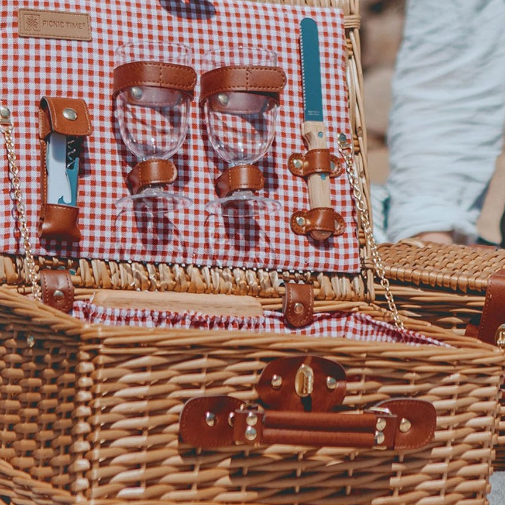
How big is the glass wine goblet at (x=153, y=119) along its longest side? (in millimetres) 144
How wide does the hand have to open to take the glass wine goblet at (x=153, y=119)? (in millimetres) 61
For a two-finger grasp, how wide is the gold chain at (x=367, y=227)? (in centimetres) 0.8
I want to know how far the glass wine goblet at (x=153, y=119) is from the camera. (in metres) 1.336
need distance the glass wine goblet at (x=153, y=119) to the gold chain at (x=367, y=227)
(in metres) 0.213
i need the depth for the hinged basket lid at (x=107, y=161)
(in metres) 1.354
